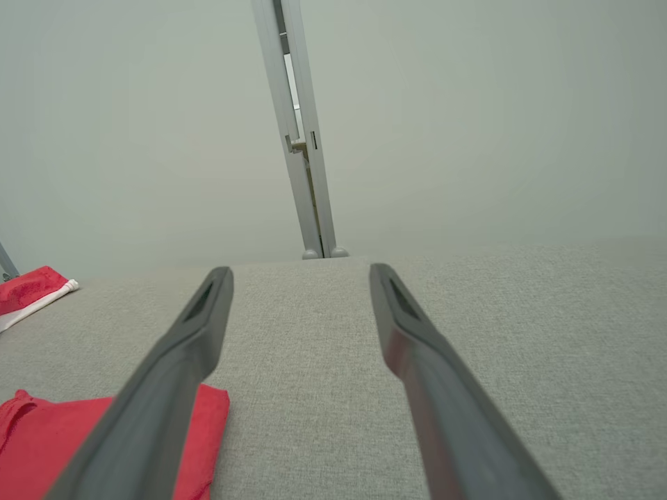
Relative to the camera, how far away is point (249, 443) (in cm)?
24.0

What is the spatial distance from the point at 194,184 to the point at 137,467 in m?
0.799

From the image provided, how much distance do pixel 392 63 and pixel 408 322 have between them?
0.644 meters

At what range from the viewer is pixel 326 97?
0.658 metres

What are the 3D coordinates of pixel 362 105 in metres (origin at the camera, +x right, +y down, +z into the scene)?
(0.054, -0.274, 0.657)

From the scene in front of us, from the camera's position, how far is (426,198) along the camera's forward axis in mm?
726

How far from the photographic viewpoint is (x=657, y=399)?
0.243 meters

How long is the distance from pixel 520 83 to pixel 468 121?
9.5 cm

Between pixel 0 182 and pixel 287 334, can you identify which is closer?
pixel 287 334

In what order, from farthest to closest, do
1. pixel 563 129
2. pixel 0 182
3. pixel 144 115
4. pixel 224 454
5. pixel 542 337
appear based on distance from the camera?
pixel 0 182
pixel 144 115
pixel 563 129
pixel 542 337
pixel 224 454

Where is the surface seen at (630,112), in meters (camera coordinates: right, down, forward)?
(0.496, -0.231, 0.616)

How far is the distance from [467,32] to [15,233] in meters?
1.269

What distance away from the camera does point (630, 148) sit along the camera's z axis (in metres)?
0.641

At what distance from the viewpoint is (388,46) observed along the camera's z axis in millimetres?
609

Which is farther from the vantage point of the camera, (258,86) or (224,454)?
(258,86)

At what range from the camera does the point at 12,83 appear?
70.3cm

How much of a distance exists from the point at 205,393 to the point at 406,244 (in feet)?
1.945

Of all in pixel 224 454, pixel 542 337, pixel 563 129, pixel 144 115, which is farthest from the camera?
pixel 144 115

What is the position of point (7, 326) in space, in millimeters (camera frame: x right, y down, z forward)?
(-472, 113, 432)

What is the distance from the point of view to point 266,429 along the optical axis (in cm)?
24.8

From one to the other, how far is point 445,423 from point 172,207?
0.861m

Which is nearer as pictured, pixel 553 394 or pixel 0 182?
pixel 553 394

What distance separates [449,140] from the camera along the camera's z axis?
26.39 inches
